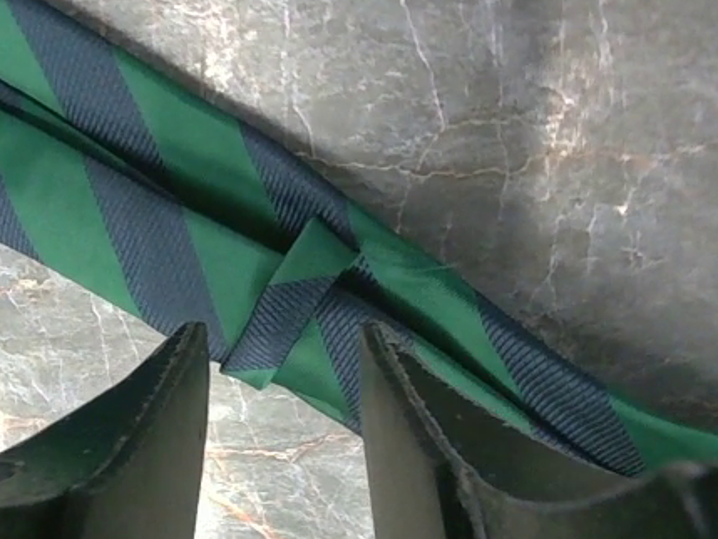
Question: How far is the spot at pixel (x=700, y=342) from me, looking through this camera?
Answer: 6.8 inches.

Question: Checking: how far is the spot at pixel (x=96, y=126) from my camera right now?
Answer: 6.7 inches.

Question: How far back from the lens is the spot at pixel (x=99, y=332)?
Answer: 7.8 inches.

